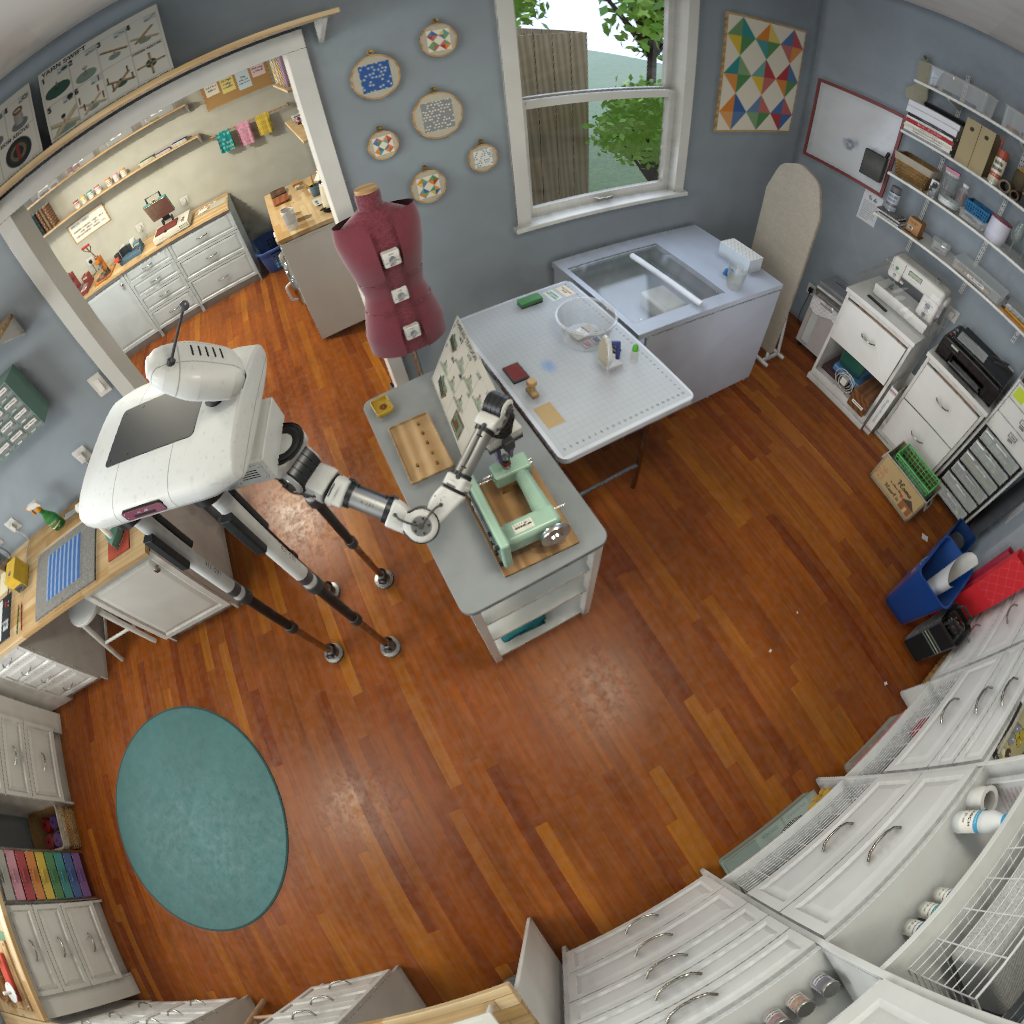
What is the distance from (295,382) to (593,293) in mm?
2108

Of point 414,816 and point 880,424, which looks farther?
point 880,424

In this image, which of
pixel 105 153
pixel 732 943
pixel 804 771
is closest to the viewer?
pixel 732 943

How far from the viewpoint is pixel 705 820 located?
157.5 cm

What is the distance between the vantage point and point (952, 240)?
5.044ft

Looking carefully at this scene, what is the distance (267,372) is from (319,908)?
333.0 centimetres

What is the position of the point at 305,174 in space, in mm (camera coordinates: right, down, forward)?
(-2054, -3358, 3653)

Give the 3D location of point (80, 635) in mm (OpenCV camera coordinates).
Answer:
(-2514, 719, 1937)

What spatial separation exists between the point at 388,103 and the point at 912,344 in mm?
2691

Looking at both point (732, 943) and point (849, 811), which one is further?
point (849, 811)

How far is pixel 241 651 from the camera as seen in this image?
2.090 m

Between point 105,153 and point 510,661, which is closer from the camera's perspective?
point 510,661

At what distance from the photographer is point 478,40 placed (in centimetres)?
115.2

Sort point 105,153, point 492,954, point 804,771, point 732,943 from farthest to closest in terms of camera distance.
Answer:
1. point 105,153
2. point 804,771
3. point 492,954
4. point 732,943

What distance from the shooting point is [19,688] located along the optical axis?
1600 mm

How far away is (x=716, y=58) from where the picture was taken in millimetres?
1464

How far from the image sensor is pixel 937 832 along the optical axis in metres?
0.648

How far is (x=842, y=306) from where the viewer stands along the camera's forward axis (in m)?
2.153

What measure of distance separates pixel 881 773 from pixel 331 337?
400.8 cm

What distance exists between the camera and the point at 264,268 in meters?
3.984

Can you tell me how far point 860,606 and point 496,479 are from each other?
1.939 m

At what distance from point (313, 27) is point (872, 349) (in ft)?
9.901

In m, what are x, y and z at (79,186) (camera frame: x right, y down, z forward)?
(-3.948, -2.972, 2.358)
